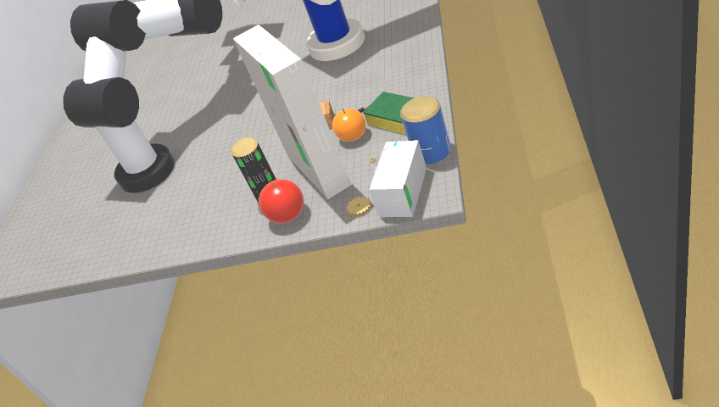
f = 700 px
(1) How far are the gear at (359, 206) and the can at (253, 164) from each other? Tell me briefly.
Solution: roughly 0.21 metres
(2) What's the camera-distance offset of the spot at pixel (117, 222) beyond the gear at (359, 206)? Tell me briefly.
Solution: Close to 0.19 metres.
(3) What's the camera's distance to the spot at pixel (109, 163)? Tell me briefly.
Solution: Maybe 1.64 metres.
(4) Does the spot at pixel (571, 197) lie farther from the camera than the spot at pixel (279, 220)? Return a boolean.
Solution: True
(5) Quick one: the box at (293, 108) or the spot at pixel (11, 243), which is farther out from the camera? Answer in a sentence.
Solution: The spot at pixel (11, 243) sits farther back.
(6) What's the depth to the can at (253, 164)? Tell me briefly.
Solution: Estimated at 1.29 metres.
